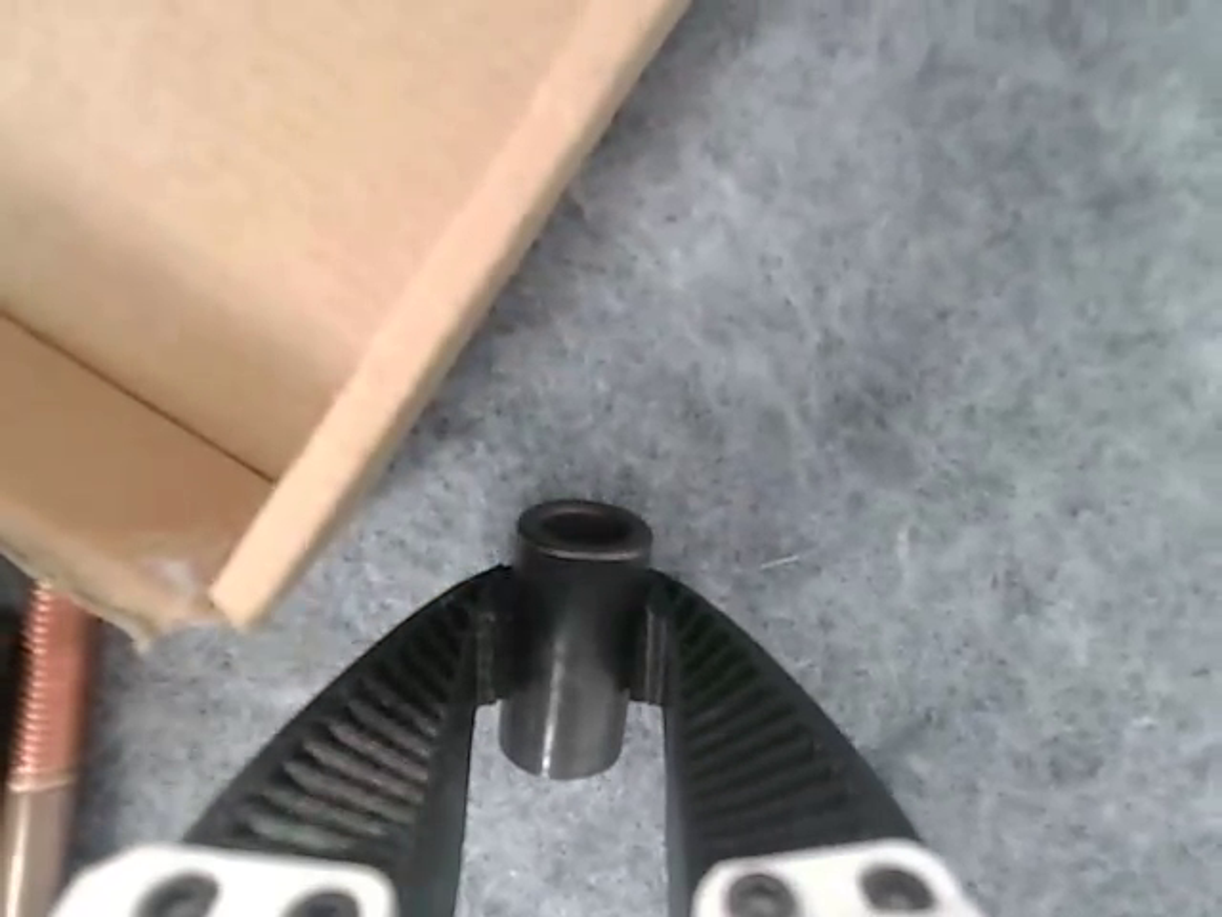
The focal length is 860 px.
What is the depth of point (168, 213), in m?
0.12
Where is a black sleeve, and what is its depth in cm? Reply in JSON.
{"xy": [569, 660], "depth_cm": 11.1}
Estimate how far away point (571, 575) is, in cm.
10.8
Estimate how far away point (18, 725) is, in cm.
11.8
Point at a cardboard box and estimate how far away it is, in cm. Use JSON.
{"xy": [438, 323], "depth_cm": 8.4}
